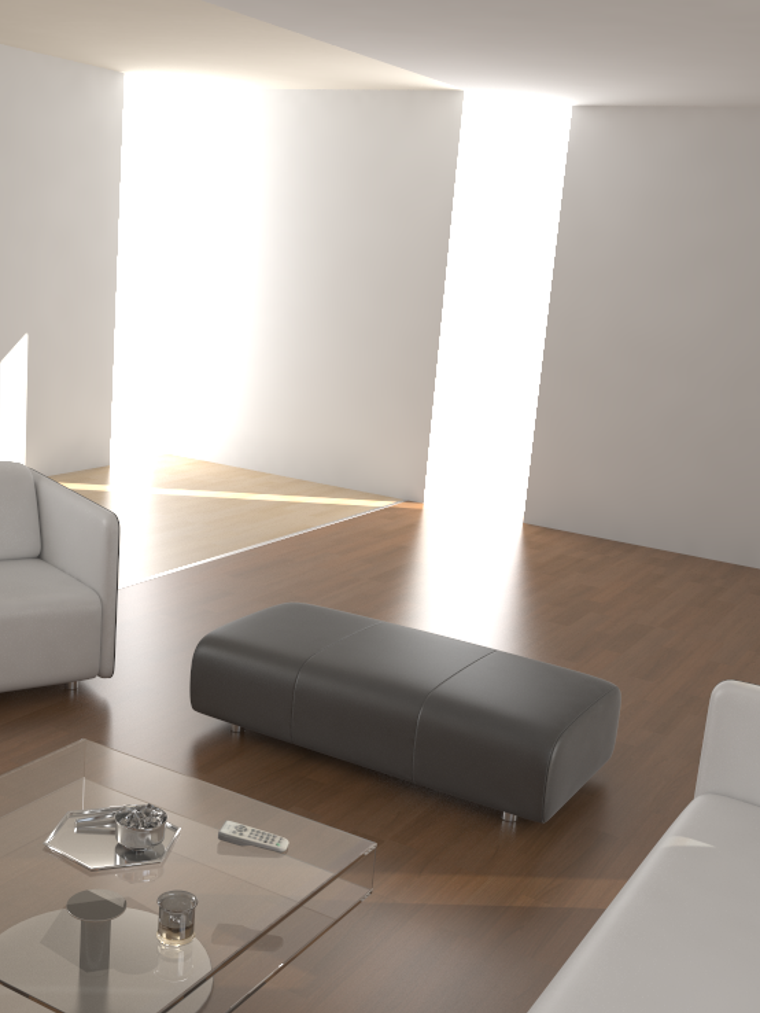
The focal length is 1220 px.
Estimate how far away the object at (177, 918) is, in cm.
237.5
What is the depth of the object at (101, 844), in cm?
273.8
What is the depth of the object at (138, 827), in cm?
272.1
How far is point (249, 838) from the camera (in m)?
2.752
